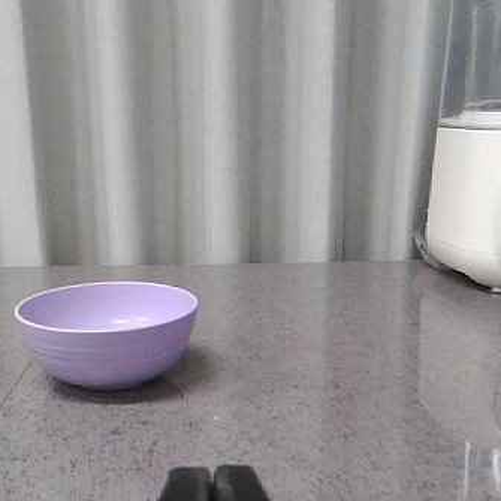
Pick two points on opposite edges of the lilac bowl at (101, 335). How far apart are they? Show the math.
True size: about 11.6 cm
Edge pixels: (23, 335), (189, 335)
Apparent size = 189 - 23 = 166 px
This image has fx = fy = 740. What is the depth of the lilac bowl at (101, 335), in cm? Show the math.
Depth = focal length * true size / apparent size = 740 * 11.6 / 166 = 51.7 cm
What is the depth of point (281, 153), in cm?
95.2
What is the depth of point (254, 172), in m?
0.953
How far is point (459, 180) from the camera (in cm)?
78.8
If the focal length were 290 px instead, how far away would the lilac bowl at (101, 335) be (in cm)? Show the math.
Depth = focal length * true size / apparent size = 290 * 11.6 / 166 = 20.3 cm
